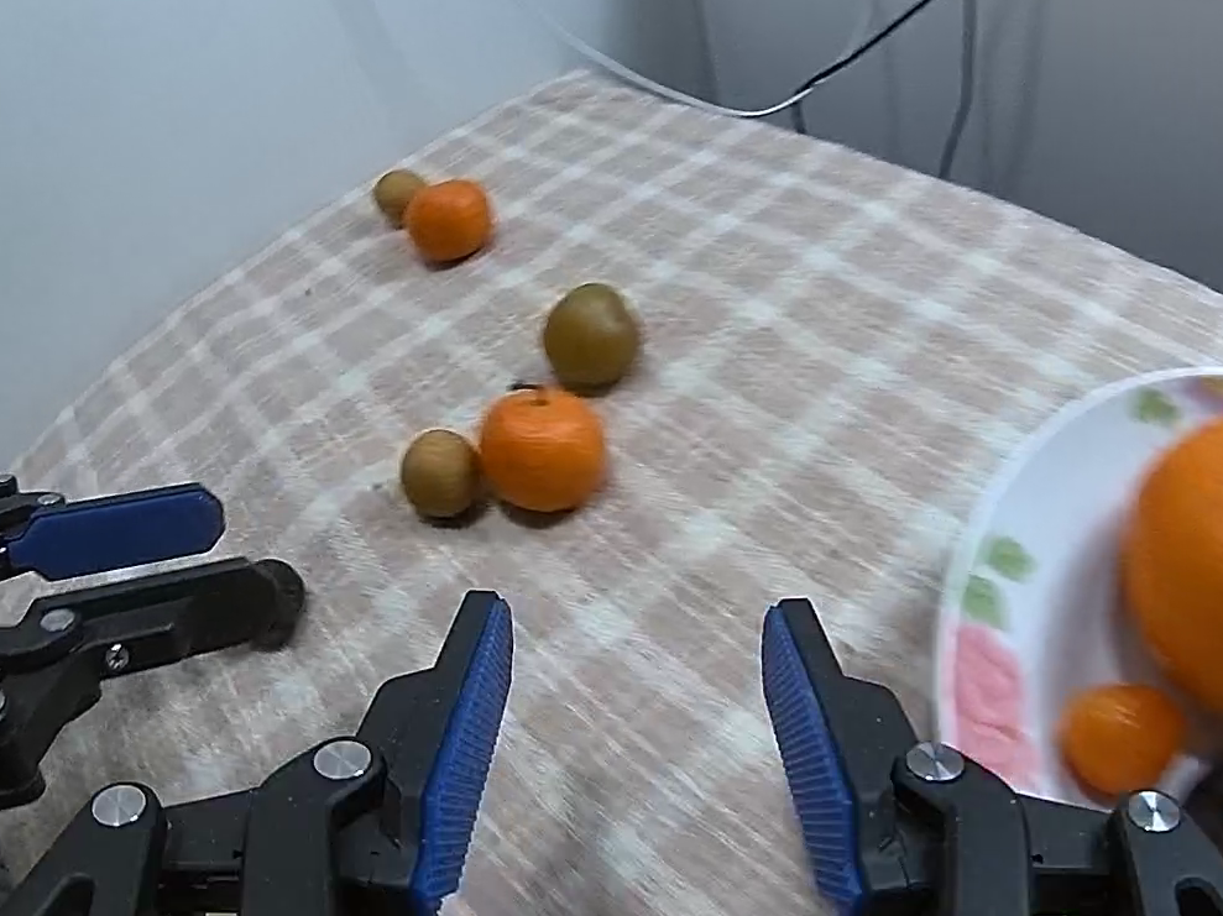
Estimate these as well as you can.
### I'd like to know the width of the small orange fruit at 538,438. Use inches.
~1.4 inches.

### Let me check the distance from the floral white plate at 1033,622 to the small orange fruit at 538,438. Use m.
~0.135 meters.

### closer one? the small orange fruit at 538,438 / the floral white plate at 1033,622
The floral white plate.

